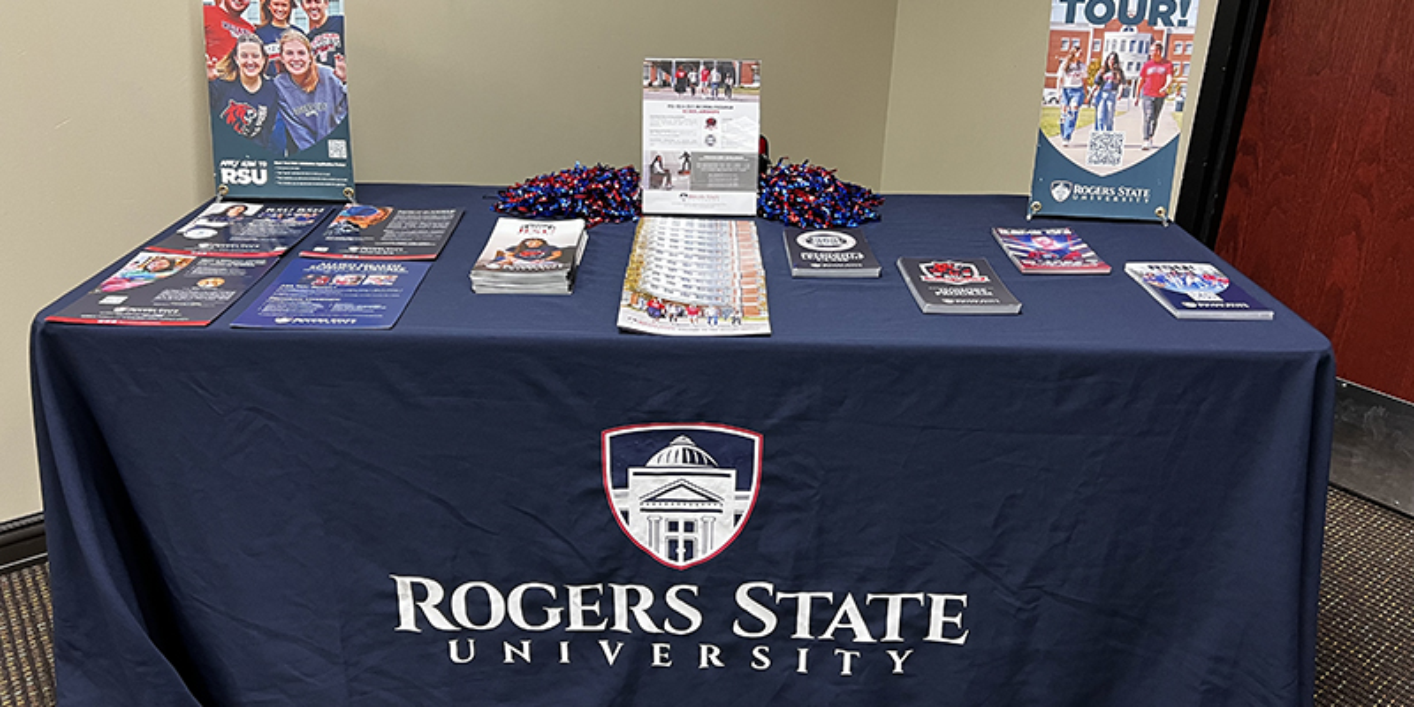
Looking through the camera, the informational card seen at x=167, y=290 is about 1.89 meters away.
